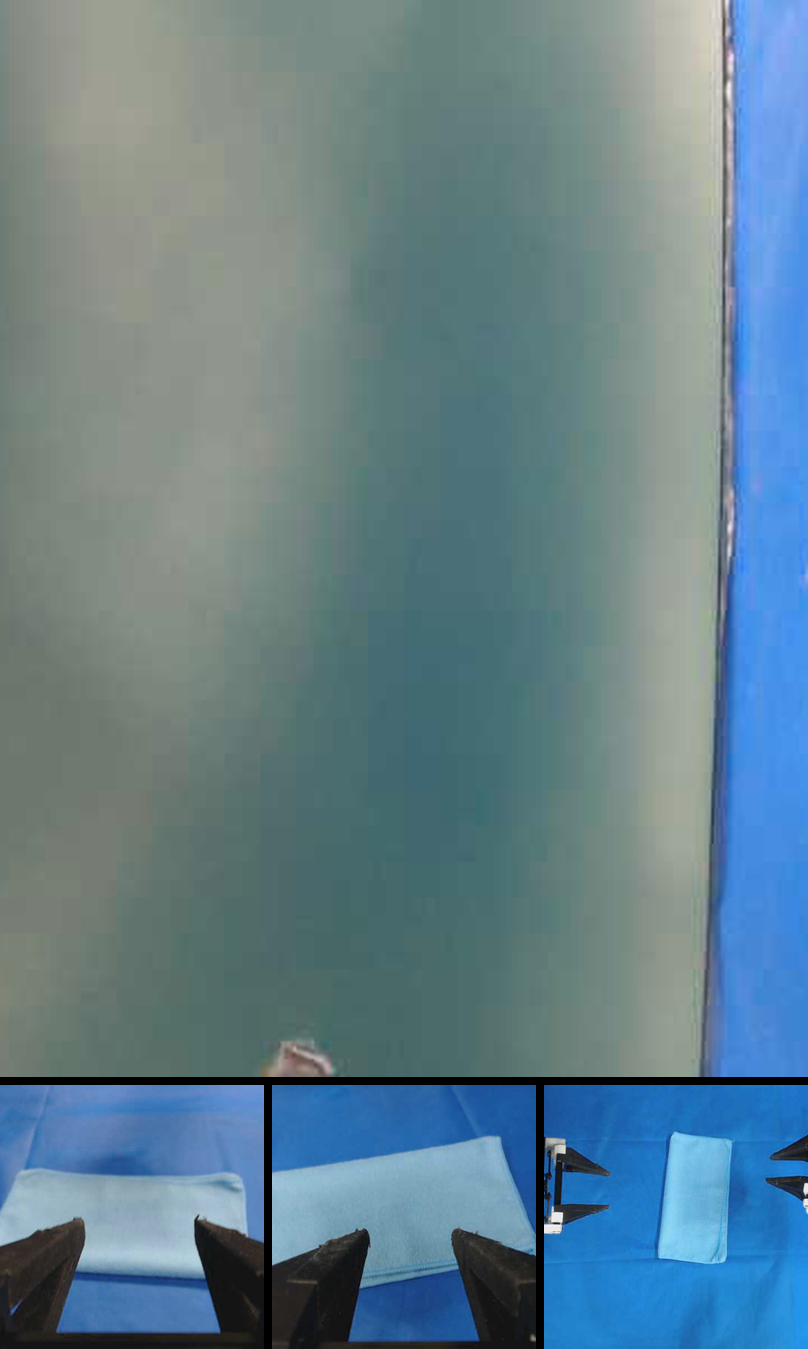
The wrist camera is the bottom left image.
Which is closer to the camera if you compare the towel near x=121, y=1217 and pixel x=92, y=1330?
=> pixel x=92, y=1330
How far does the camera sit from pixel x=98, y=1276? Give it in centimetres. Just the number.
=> 37.1
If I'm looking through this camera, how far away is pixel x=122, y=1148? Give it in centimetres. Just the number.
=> 49.4
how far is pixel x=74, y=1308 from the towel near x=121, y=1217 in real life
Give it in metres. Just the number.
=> 0.116
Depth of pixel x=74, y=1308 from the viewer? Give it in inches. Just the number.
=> 13.7
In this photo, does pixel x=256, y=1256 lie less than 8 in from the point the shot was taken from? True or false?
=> true
